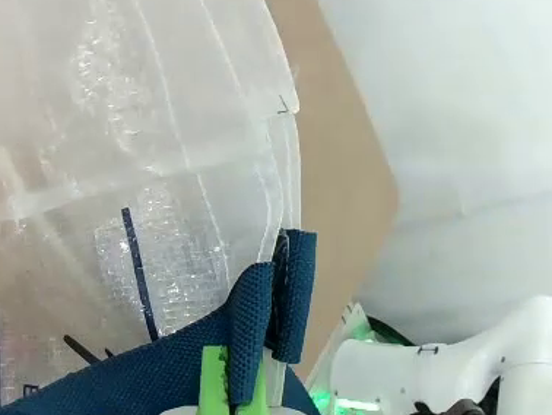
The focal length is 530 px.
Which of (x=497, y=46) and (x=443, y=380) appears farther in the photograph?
(x=497, y=46)

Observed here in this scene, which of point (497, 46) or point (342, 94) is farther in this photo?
point (497, 46)

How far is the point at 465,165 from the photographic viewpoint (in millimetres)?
1190

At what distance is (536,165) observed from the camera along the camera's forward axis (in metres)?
1.100

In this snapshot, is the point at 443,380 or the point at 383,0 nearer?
the point at 443,380

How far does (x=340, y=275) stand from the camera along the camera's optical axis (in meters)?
0.661

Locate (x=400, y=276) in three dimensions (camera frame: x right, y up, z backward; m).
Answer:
(0.368, -0.201, -1.517)

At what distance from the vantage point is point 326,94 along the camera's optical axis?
0.725m

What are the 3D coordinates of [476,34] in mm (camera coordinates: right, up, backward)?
(408, 349, -982)

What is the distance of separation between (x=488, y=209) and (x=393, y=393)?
0.637 meters

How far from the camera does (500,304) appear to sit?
1404 mm

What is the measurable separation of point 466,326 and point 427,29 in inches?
36.17

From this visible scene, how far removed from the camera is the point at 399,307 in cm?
160.6

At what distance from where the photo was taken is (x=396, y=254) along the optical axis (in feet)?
4.833

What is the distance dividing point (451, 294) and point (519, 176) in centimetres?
46.5

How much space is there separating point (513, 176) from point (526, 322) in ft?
1.847

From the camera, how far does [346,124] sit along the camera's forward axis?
751 millimetres
